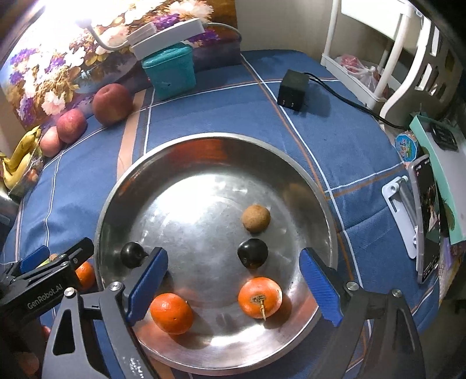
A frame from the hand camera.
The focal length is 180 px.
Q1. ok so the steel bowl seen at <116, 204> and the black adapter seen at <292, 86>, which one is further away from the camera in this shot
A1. the black adapter

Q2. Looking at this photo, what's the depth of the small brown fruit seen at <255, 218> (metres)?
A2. 0.151 m

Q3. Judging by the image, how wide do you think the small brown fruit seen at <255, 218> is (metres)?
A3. 0.026 m

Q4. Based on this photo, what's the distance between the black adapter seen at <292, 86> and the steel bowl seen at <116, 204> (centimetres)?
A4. 26.0 cm

